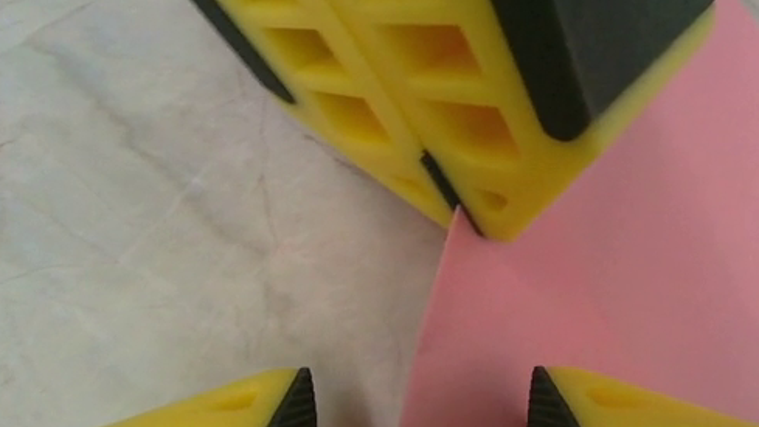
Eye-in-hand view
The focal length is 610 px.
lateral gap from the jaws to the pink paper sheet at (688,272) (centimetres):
right: 6
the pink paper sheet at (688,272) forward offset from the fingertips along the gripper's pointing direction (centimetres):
4
